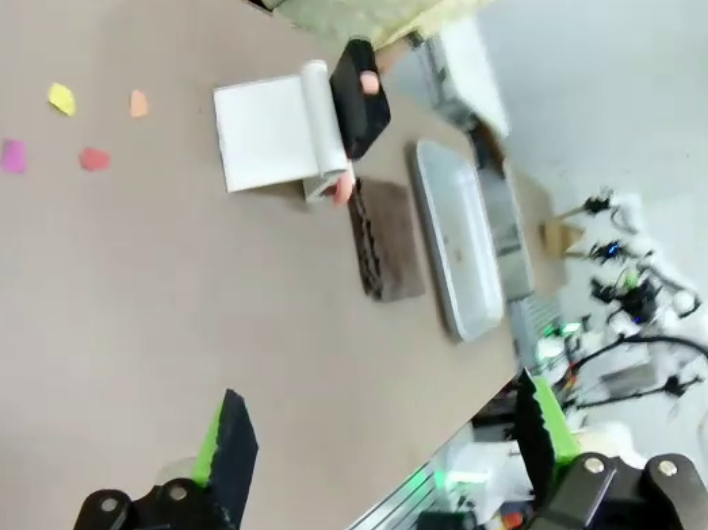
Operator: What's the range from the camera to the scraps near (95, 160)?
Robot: Depth: 32.1 cm.
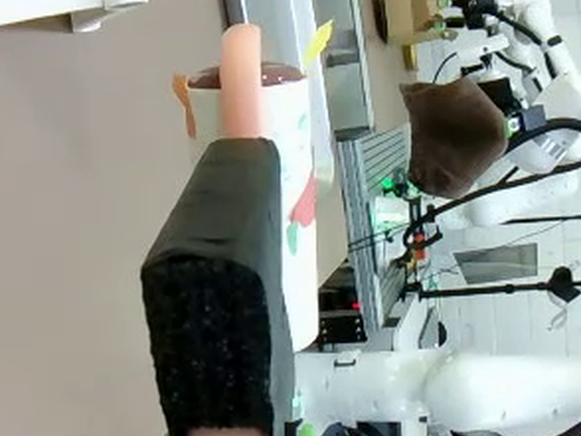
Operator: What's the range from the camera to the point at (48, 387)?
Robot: Depth: 43.3 cm.
